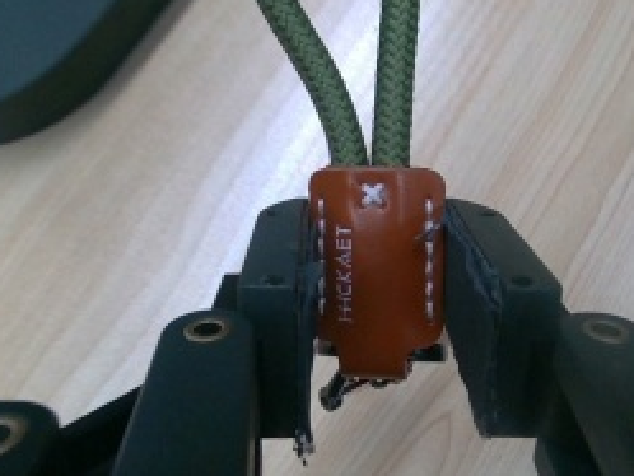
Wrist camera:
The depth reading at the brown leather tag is 9 cm.
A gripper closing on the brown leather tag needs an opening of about 2 cm.
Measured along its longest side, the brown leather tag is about 4 cm.
